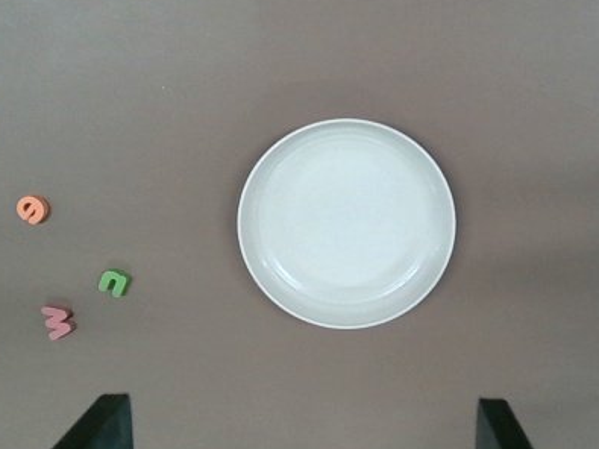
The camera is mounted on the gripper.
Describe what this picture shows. A round, pale plate sits on a plain brownish-grey surface with three small colourful letter-like pieces to its left, and two dark gripper fingers show at the bottom edge.
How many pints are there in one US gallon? There are 8 pints in one US gallon.
How long would a straight line from the beige plate located at (346, 225) to pixel (56, 49) be? 0.309 meters
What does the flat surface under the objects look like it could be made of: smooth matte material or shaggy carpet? It looks like a smooth matte material.
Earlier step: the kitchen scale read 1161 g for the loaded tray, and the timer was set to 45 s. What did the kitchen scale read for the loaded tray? 1161 g
Pixel (56, 325) and pixel (155, 108): distance? 0.239 meters
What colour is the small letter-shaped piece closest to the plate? It is green.
How far back from the lens is pixel (216, 85)? 0.537 meters
